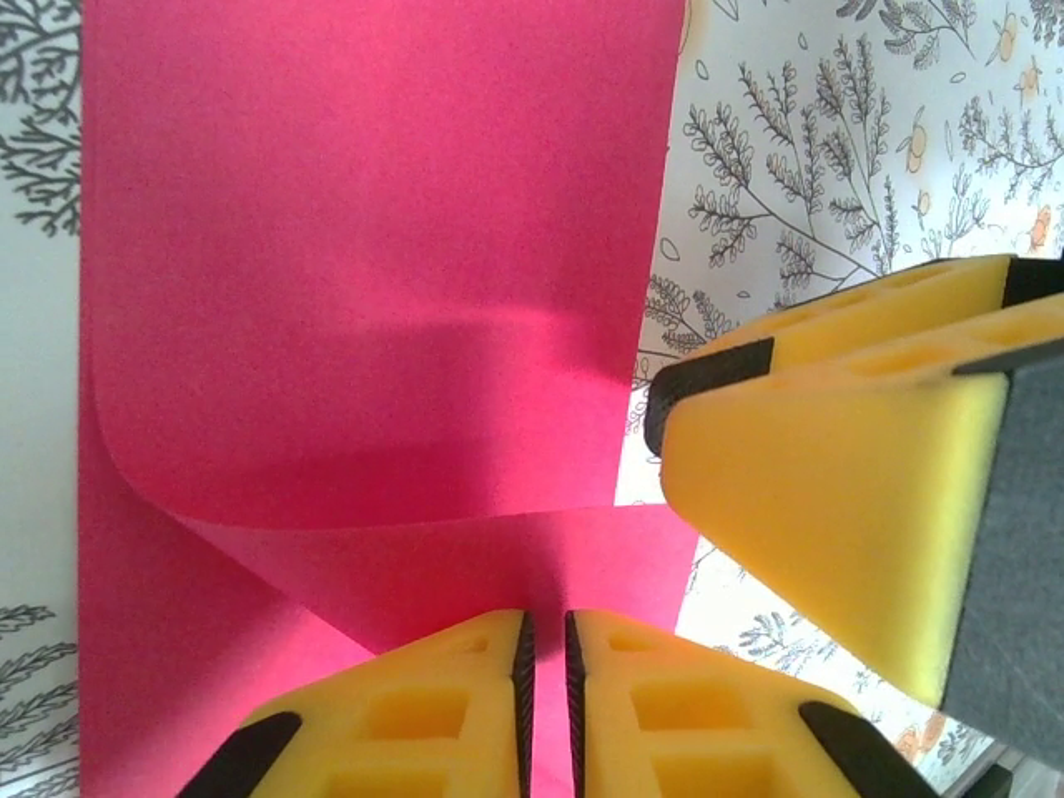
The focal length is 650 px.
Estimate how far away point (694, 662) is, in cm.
7.2
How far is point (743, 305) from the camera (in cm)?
15.6
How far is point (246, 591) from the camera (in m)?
0.095
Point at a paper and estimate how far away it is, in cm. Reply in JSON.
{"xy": [368, 241], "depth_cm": 9.7}
